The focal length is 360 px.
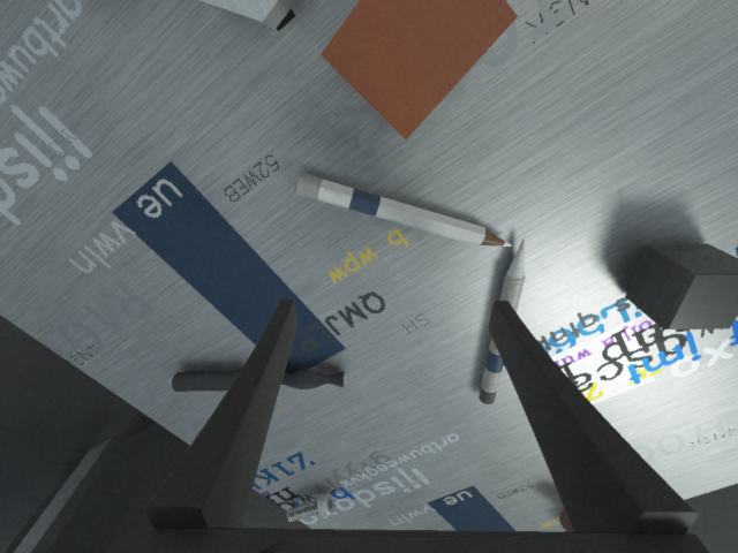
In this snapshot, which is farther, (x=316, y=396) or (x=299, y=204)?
(x=316, y=396)

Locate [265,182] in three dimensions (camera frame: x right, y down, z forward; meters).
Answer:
(-0.048, -0.044, 0.167)

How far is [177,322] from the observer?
20.6 centimetres

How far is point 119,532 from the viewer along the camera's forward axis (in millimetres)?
1017

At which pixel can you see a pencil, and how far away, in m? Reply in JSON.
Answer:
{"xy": [394, 211], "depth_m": 0.165}

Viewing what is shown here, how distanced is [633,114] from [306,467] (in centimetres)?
29.3

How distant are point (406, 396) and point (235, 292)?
12.7 centimetres

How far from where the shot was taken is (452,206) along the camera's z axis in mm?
174

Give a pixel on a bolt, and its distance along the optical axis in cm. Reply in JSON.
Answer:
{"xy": [311, 508], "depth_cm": 28.2}

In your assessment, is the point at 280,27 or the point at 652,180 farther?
the point at 652,180

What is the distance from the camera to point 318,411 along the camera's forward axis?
0.24 metres

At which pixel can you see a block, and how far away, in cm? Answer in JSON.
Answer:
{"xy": [413, 52], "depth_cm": 11.1}

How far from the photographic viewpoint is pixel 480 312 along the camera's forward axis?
8.03 inches

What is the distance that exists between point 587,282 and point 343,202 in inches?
5.48

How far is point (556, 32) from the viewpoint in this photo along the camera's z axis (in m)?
0.14

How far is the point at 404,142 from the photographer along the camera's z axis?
0.522 feet

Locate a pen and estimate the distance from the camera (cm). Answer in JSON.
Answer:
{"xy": [512, 295], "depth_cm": 18.7}

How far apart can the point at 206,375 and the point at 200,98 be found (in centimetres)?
15.3

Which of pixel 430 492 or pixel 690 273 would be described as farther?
pixel 430 492

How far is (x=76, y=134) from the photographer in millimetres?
157

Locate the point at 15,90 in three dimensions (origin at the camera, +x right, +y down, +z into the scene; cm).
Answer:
(-14.6, -7.7, 14.8)
